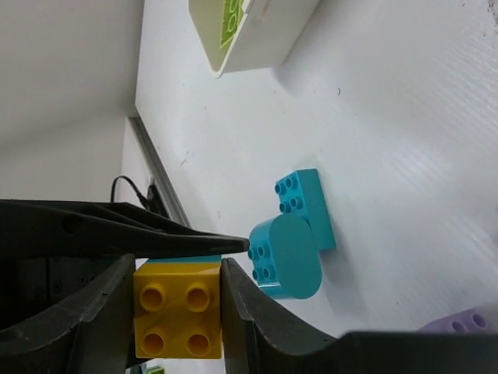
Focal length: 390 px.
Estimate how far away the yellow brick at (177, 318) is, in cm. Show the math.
Real size: about 3.4 cm
Endpoints: (176, 263), (178, 358)
Apparent size = sqrt((178 - 176)^2 + (358 - 263)^2) = 95 px
Depth = focal length * real size / apparent size = 390 * 3.4 / 95 = 14.0 cm
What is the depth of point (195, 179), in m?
0.54
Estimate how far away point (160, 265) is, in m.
0.15
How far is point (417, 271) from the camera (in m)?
0.23
